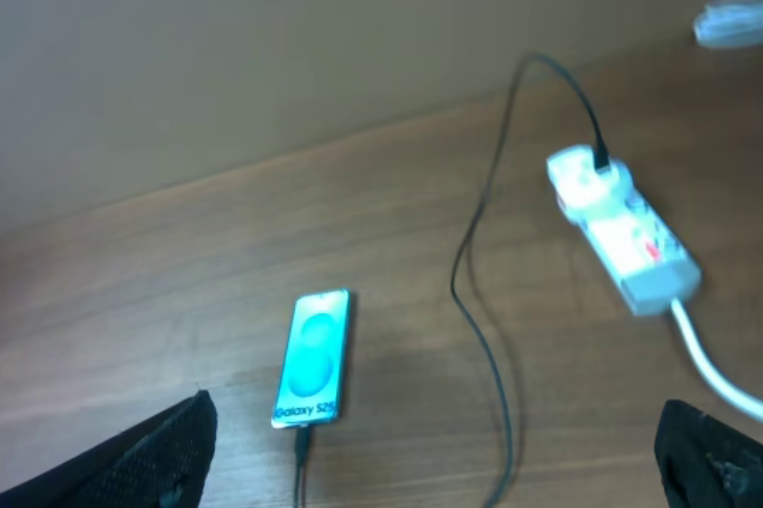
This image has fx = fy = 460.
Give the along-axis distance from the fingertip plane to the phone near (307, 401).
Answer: 26.8 cm more.
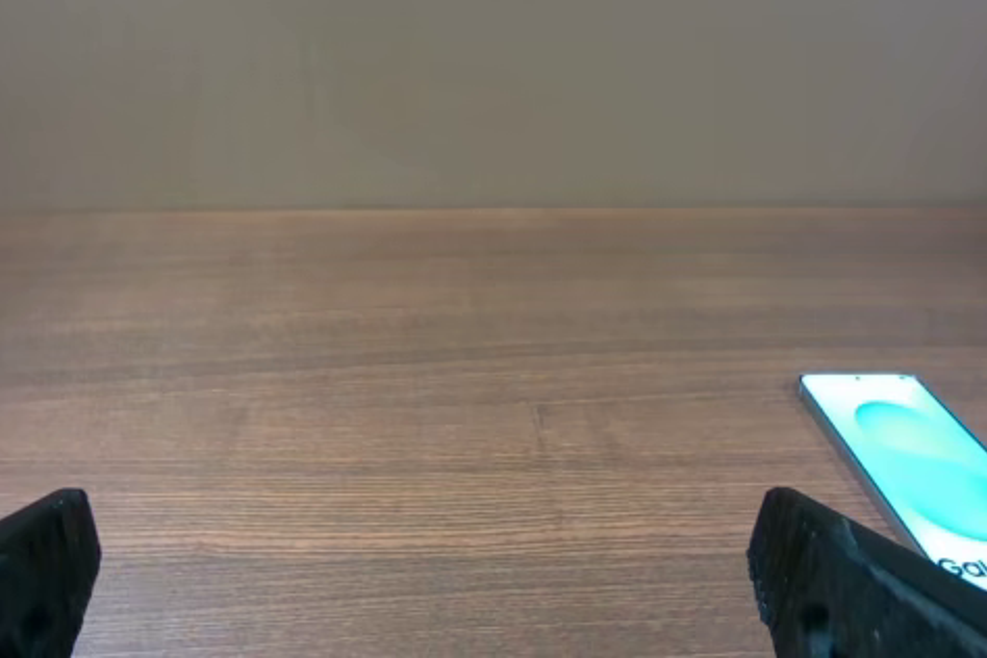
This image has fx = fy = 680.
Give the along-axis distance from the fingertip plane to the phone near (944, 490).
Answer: 17.3 cm more.
